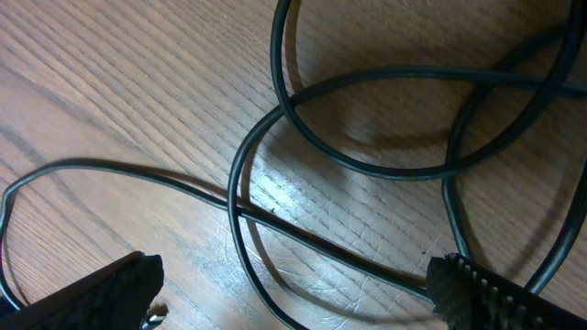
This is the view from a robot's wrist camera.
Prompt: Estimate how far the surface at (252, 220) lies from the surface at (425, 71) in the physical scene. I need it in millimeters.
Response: ~103 mm.

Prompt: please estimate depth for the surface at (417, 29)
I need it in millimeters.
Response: ~109 mm.

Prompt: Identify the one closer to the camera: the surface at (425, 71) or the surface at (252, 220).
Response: The surface at (425, 71).

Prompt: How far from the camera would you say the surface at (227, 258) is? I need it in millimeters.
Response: ~166 mm.

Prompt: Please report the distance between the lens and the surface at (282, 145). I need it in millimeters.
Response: ~137 mm.

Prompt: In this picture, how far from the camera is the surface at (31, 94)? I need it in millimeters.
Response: ~172 mm.

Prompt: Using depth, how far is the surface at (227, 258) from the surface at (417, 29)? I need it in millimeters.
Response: ~143 mm.

